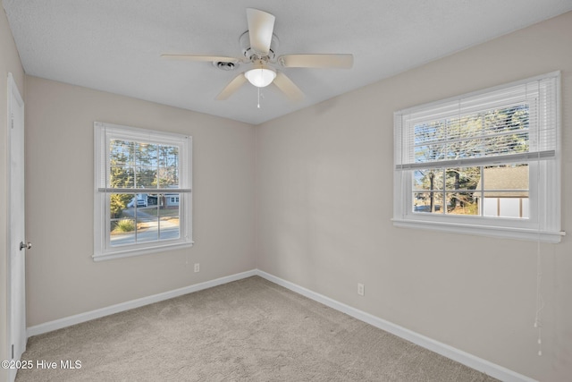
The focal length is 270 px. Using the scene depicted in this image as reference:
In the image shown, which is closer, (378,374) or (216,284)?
(378,374)

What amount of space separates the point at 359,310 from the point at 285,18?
273cm

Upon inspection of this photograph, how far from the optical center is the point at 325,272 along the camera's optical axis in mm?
3193

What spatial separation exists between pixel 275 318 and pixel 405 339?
1.27 meters

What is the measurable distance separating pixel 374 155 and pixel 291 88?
113 cm

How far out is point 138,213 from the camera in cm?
317

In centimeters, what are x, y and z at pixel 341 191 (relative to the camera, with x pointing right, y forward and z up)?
(63, 302, 0)

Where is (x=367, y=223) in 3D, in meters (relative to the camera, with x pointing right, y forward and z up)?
(0.85, 2.77, -0.33)

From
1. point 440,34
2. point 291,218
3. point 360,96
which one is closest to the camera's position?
point 440,34

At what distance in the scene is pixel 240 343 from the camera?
7.84 ft

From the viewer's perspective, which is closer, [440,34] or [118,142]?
[440,34]

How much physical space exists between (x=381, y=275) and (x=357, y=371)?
91 centimetres

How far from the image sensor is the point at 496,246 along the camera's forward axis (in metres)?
1.95

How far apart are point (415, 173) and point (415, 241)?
630mm

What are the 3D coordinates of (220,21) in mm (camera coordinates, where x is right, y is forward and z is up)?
(-424, 1719, 1095)

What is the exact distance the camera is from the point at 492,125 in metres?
2.00

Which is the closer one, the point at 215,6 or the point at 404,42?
the point at 215,6

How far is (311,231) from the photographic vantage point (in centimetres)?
338

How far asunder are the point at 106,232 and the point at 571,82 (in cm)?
411

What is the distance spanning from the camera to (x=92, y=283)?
111 inches

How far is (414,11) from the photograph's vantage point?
1.64 meters

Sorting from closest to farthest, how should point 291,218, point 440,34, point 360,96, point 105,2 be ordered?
point 105,2 < point 440,34 < point 360,96 < point 291,218

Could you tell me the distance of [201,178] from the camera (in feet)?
12.0
